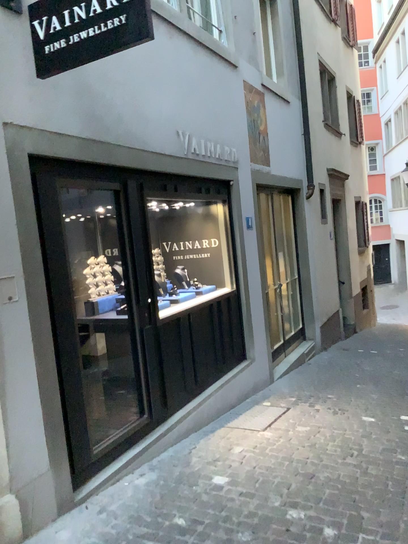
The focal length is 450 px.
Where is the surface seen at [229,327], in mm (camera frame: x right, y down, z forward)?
(289, 670, 4977)

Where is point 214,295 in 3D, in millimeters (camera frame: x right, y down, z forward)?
(116, 294, 4551)

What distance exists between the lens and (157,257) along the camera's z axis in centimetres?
380

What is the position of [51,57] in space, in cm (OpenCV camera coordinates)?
(-83, -113, 247)

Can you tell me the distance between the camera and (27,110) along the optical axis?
2.62 m

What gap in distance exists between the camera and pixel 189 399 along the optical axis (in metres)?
4.16

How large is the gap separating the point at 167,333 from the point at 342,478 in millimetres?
1754

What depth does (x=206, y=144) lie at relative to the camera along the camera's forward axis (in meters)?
4.59

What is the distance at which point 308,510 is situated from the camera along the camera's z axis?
264 cm

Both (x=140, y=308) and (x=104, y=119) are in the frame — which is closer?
(x=104, y=119)

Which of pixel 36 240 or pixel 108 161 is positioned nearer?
pixel 36 240

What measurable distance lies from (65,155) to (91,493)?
2148 mm

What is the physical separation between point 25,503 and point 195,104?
360 centimetres

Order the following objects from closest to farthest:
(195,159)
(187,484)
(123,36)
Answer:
(123,36) < (187,484) < (195,159)

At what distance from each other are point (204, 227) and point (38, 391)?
2.48m

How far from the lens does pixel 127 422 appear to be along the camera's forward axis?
3400mm

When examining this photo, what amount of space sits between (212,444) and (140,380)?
0.80 meters

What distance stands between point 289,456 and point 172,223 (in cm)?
214

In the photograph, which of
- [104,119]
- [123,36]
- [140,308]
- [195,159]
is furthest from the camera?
[195,159]

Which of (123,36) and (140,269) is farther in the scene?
(140,269)

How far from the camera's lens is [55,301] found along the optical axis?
278 centimetres

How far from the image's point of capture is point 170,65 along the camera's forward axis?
4.06m

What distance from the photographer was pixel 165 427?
3.72m
